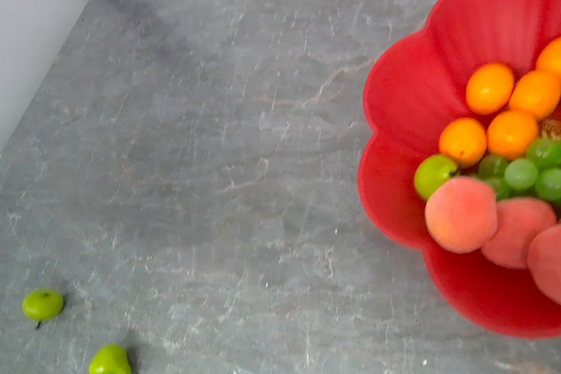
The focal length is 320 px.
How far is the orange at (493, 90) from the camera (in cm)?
23.1
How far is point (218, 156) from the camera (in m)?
0.334
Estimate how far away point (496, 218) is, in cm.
18.5
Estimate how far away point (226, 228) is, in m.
0.305
